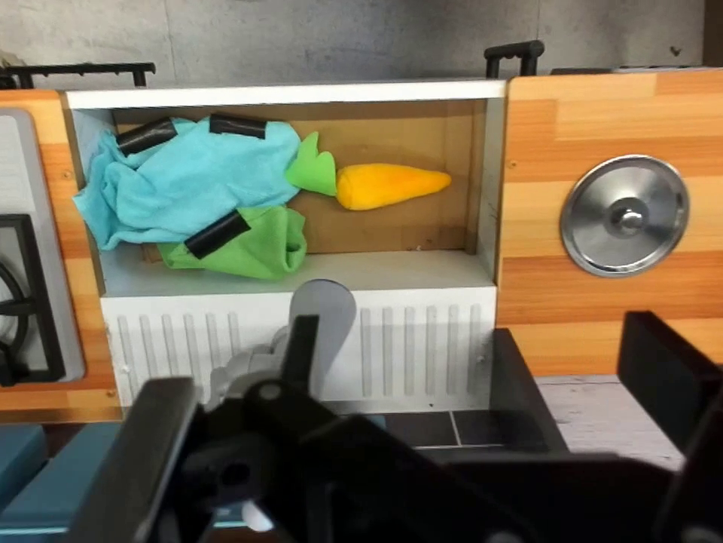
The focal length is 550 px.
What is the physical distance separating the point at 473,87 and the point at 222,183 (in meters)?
0.217

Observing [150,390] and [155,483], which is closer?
[155,483]

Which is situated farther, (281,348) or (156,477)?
(281,348)

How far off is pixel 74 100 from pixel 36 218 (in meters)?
0.096

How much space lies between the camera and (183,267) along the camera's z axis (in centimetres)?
48.6

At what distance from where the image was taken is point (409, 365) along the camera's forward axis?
0.476 m

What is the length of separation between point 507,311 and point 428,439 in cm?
12.5

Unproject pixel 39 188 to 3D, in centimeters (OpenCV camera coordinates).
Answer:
(-24.8, -6.4, 43.4)

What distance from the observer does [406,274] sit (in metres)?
0.484

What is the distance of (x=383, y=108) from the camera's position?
0.480 metres

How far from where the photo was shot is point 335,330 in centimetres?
44.9

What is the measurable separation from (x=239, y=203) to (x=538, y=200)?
0.241 metres

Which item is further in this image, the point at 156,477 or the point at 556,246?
the point at 556,246

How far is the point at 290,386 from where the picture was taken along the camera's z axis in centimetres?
11.6

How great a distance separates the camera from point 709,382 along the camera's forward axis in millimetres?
120

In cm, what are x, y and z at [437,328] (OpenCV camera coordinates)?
(6.5, 4.8, 46.3)

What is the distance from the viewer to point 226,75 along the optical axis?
3.149 feet
